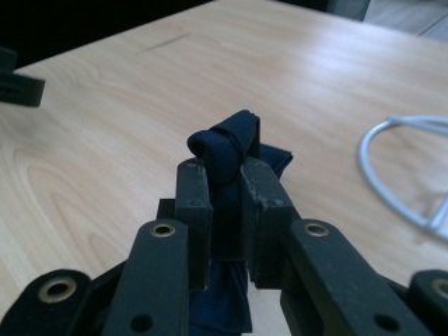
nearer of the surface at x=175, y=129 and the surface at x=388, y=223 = The surface at x=388, y=223
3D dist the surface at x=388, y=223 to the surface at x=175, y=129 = 7 inches
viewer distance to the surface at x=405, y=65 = 14 inches
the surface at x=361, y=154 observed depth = 9 inches
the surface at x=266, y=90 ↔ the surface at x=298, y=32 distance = 7 inches
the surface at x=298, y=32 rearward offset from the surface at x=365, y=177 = 8 inches
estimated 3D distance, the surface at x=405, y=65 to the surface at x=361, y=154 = 7 inches
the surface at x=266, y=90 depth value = 12 inches
